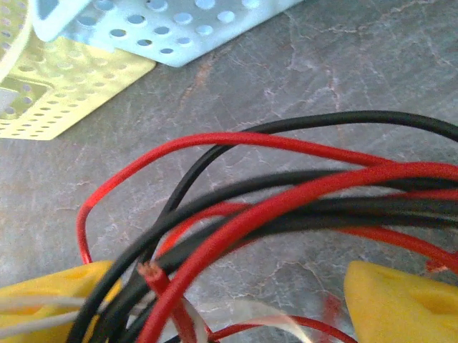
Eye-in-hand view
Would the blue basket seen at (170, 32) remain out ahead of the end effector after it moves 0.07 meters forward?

Yes

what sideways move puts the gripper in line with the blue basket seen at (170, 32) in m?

Left 0.032 meters

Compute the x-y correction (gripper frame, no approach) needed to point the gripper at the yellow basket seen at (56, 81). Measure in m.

Left 0.120 meters, up 0.044 meters

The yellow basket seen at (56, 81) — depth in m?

Around 0.189 meters

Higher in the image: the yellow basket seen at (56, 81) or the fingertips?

The yellow basket seen at (56, 81)

